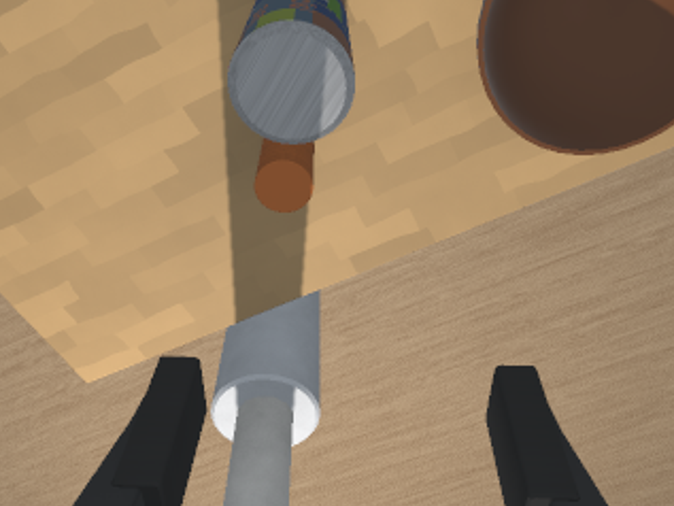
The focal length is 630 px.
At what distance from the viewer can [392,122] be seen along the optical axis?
40.7 centimetres

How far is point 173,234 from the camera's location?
45.1 centimetres

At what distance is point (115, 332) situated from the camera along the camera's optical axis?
0.500 meters

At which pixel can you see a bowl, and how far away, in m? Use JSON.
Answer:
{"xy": [613, 18], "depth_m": 0.369}

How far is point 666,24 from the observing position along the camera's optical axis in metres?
0.361

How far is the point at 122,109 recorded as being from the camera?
15.68 inches

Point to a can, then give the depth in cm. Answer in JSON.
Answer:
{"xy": [294, 60], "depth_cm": 25.0}

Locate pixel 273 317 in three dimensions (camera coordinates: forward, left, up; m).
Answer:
(0.563, 0.057, -0.056)

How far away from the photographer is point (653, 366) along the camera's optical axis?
1.436m

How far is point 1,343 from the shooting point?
1.358 meters

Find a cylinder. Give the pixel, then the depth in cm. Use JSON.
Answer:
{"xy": [285, 175], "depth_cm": 36.1}

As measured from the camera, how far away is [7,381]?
4.657 ft
